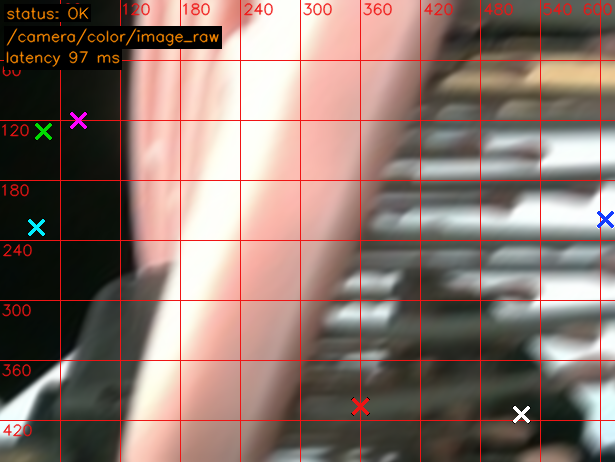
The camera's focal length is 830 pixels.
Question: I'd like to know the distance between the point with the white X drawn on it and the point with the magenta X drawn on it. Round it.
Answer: 106 cm.

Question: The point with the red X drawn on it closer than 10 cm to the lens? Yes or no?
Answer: Yes.

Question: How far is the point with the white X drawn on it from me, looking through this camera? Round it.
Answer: 8 cm.

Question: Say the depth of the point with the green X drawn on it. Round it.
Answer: 105 cm.

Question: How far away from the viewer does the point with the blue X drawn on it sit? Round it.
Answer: 39 cm.

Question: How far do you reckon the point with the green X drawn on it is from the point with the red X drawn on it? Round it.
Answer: 105 cm.

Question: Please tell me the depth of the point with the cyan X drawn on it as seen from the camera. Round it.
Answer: 107 cm.

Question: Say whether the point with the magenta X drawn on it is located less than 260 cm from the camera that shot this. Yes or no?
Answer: Yes.

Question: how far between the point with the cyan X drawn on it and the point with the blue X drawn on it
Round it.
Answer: 84 cm.

